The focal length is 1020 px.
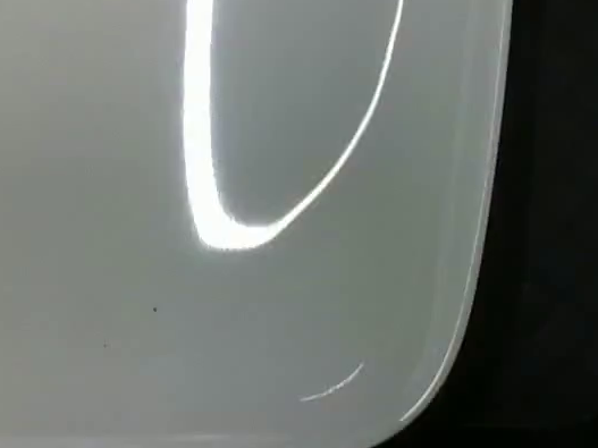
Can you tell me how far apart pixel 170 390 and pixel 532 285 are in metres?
0.088

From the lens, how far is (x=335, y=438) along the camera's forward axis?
23.2cm

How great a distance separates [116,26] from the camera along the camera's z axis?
10.25 inches

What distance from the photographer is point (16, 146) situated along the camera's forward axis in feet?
0.853

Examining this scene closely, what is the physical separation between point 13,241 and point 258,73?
0.074 meters

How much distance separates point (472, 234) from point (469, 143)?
22 millimetres

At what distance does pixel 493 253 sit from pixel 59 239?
0.106 m

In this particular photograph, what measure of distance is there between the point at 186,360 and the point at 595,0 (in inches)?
5.03

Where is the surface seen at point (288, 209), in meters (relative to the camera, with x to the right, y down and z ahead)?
(-0.002, -0.004, 0.246)

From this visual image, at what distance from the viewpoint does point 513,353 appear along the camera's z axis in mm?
232

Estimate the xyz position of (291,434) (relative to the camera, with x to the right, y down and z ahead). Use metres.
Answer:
(-0.002, 0.049, 0.235)

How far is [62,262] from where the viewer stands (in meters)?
0.253

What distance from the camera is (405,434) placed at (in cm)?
23.3

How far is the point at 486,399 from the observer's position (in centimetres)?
23.1

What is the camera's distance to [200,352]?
0.244 m

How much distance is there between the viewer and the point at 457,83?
0.242 meters

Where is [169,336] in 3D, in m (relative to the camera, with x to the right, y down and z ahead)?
(-0.031, 0.027, 0.246)

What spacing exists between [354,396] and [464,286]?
36mm
